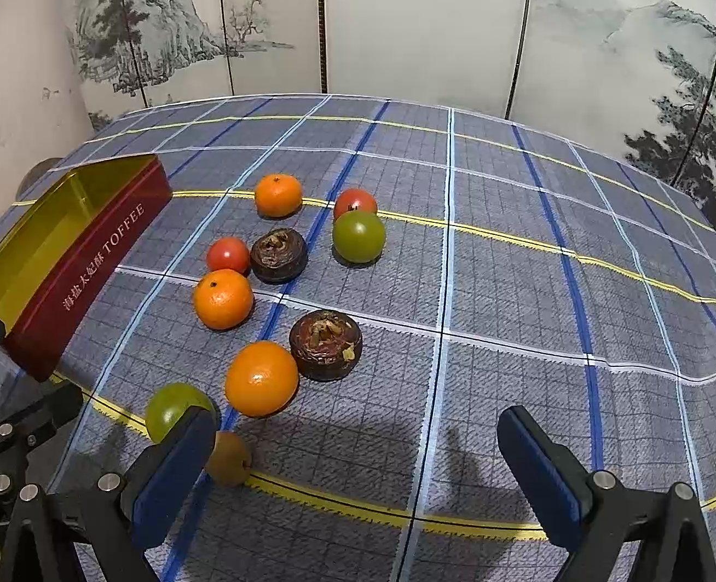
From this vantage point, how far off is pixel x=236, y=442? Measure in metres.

~0.134 metres

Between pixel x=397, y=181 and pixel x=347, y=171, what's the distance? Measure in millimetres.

~52 millimetres

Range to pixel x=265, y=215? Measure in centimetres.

~26.5 centimetres

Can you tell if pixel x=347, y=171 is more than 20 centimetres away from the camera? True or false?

true

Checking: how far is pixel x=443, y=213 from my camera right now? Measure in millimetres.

~276 millimetres

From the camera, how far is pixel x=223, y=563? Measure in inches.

~4.3 inches

